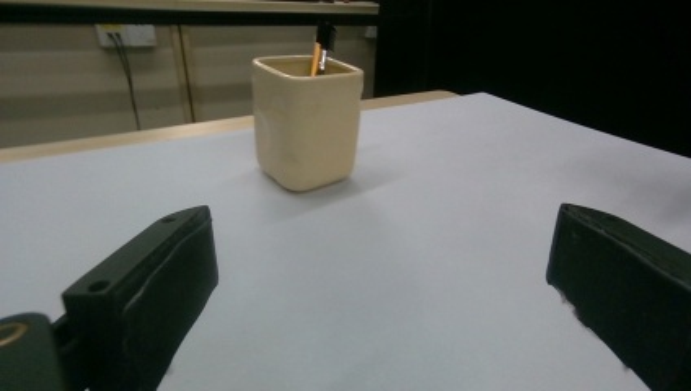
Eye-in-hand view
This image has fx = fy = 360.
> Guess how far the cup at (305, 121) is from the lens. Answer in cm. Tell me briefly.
Looking through the camera, the cup at (305, 121) is about 29.5 cm away.
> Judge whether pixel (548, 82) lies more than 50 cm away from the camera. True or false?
True
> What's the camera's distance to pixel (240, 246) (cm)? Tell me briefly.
Pixel (240, 246) appears at a camera distance of 26.8 cm.
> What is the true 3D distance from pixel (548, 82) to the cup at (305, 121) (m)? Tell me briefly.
The distance from pixel (548, 82) to the cup at (305, 121) is 1.042 m.
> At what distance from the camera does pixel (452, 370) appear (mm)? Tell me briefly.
In this image, the depth of pixel (452, 370) is roughly 194 mm.
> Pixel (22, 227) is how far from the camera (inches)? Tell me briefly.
The camera sees pixel (22, 227) at a depth of 10.5 in.
